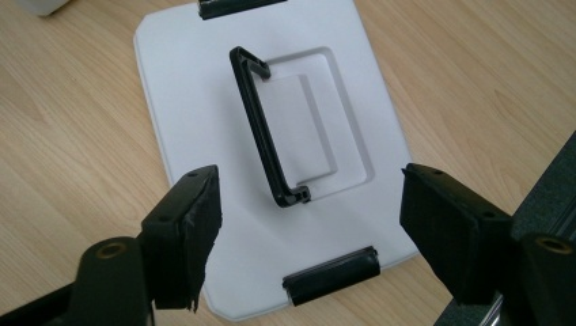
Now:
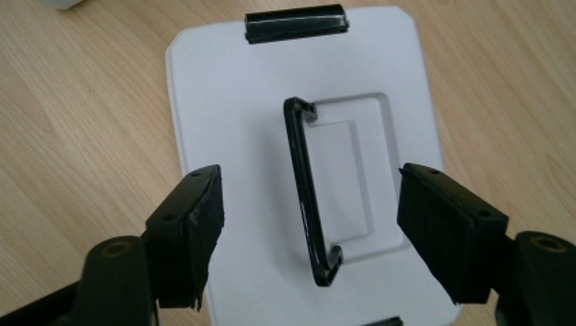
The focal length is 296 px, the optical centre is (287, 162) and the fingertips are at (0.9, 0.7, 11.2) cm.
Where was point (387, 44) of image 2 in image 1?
[325, 6]
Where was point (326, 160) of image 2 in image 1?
[283, 110]
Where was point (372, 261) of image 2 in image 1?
[339, 196]
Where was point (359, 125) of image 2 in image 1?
[309, 77]
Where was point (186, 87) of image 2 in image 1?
[152, 62]
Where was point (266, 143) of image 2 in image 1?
[226, 103]
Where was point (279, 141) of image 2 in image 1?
[235, 99]
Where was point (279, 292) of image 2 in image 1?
[251, 230]
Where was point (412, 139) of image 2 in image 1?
[359, 83]
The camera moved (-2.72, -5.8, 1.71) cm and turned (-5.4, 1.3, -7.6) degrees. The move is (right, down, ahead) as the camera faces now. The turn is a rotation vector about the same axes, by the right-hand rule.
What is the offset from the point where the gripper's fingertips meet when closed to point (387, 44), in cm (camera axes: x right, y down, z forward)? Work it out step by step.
Match in image 1: (325, 6)
Lens distortion: small
Corrected for the turn = (325, 6) rotated by (5.4, -1.3, 7.6) degrees = (343, -24)
Shift in y = -24 − 44 = -68 px
Pixels from centre = -24 − 162 = -186 px
Depth = (focal length × move down − pixels from centre × move ahead) / shift = (296 × (-5.8) − (-186) × 1.71) / (-68) = (-1716.8 − (-318.06)) / (-68) = -1398.74 / (-68) = 20.6 cm
Right of the camera = (x − centre x) × depth / focal length = (387 − 287) × 20.6 / 296 = 7.0 cm
Down from the camera = (y − centre y) × depth / focal length = (44 − 162) × 20.6 / 296 = -8.2 cm
Offset = (right, down, depth) − fingertips = (7.0, -8.2, 20.6) − (0.9, 0.7, 11.2) = (6.1, -8.9, 9.4) cm
If I closed now, would that point be between the fingertips? no
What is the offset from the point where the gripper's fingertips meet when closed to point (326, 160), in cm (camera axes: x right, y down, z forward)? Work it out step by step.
Match in image 1: (283, 110)
Lens distortion: small
Corrected for the turn = (283, 110) rotated by (5.4, -1.3, 7.6) degrees = (285, 80)
Shift in y = 80 − 160 = -80 px
Pixels from centre = 80 − 162 = -82 px
Depth = (focal length × move down − pixels from centre × move ahead) / shift = (296 × (-5.8) − (-82) × 1.71) / (-80) = (-1716.8 − (-140.22)) / (-80) = -1576.58 / (-80) = 19.7 cm
Right of the camera = (x − centre x) × depth / focal length = (326 − 287) × 19.7 / 296 = 2.6 cm
Down from the camera = (y − centre y) × depth / focal length = (160 − 162) × 19.7 / 296 = -0.1 cm
Offset = (right, down, depth) − fingertips = (2.6, -0.1, 19.7) − (0.9, 0.7, 11.2) = (1.7, -0.8, 8.5) cm
If I closed now, would that point be between the fingertips? no
